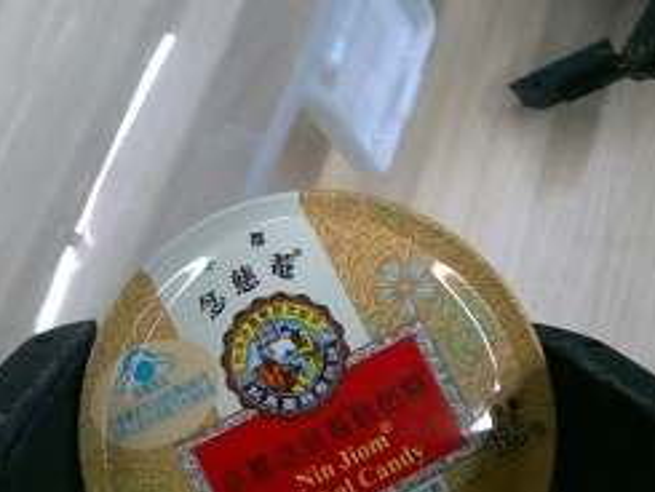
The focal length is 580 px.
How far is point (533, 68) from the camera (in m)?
0.279
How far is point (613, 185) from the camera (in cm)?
26.8
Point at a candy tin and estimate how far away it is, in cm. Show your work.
Position in the image: (316, 429)
Endpoints: (84, 417), (552, 417)
Size in pixels = 552 - 84 = 468 px
True size ≈ 6.7 cm
Distance from the camera = focal length · true size / size in pixels = 580 · 6.7 / 468 = 8.3 cm
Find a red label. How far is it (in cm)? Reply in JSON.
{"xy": [292, 471], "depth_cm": 8.0}
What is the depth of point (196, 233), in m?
0.083
